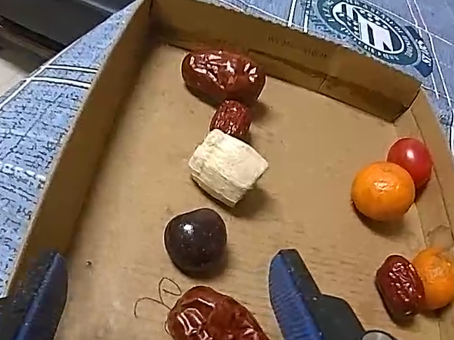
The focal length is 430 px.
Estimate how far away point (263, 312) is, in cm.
16.9
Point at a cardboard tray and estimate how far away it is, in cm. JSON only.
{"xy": [72, 164], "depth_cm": 17.1}
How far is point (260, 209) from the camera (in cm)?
20.5
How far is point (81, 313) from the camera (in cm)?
15.5
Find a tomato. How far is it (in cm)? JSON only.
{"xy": [410, 160], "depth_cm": 23.1}
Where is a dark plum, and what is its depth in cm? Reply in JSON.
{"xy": [196, 240], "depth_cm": 16.7}
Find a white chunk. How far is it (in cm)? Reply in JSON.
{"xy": [228, 167], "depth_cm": 18.9}
